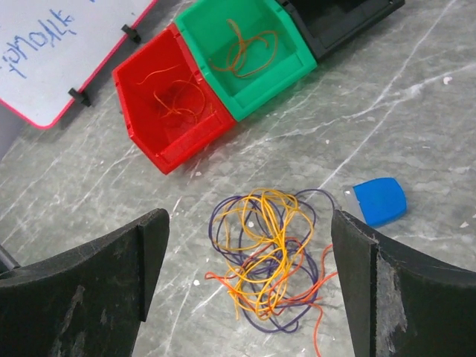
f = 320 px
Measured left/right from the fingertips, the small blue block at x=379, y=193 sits 11.9 cm to the right.
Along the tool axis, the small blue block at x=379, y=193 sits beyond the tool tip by 10.6 cm.
